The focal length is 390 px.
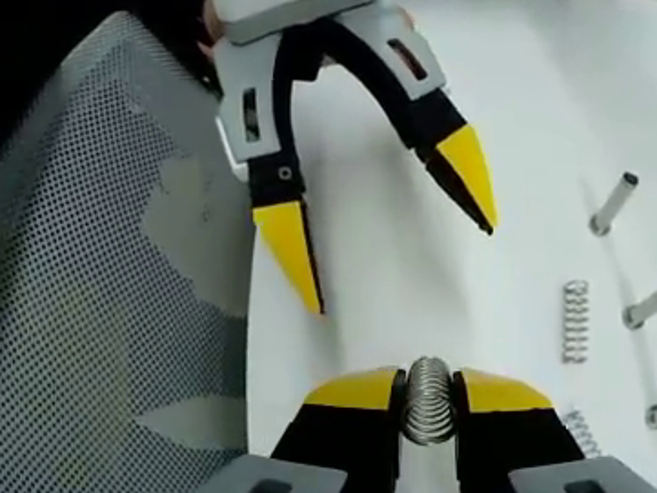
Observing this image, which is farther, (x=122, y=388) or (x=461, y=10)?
(x=461, y=10)

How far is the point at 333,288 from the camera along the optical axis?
0.250m

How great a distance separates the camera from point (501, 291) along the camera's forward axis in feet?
0.728

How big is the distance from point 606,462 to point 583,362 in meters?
0.174

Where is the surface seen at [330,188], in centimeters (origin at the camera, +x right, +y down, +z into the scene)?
(0.1, -4.3, 28.8)

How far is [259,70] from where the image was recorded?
161 mm

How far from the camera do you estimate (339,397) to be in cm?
9.6

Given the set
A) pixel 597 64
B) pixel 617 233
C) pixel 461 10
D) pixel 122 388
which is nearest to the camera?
pixel 122 388

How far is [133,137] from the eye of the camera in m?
0.225

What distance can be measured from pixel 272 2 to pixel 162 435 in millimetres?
240

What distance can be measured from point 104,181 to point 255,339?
0.137 m

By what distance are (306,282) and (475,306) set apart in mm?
118

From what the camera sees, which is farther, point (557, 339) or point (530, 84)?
point (530, 84)

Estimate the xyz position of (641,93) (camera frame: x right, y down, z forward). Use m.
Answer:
(0.305, -0.150, 0.267)

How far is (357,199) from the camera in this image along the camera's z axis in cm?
27.8

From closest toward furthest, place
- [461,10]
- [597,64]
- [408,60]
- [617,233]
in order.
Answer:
1. [408,60]
2. [617,233]
3. [597,64]
4. [461,10]

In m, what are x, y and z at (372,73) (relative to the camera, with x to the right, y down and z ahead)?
(0.019, -0.084, 0.174)

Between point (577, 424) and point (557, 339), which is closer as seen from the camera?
point (577, 424)

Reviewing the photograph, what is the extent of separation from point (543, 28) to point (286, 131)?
368mm

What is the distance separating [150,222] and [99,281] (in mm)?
54

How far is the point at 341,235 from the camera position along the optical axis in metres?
0.267

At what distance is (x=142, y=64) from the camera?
225mm

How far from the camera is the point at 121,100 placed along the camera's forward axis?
21.5 centimetres
